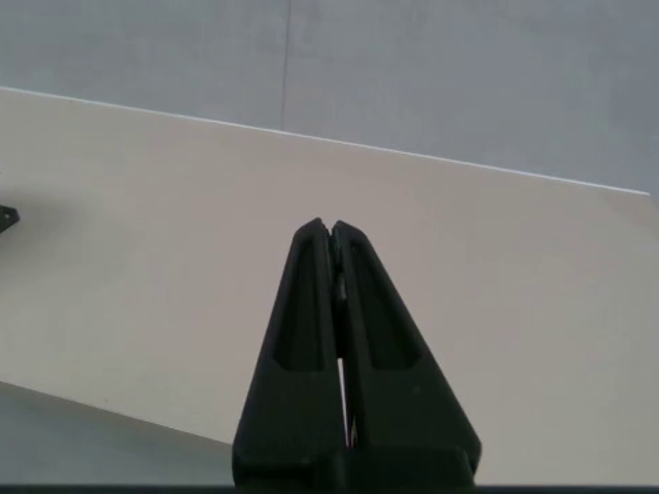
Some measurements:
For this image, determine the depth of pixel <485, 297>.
About 47.1 cm

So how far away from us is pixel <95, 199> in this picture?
About 51.8 cm

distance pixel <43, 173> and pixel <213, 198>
About 23.0 cm

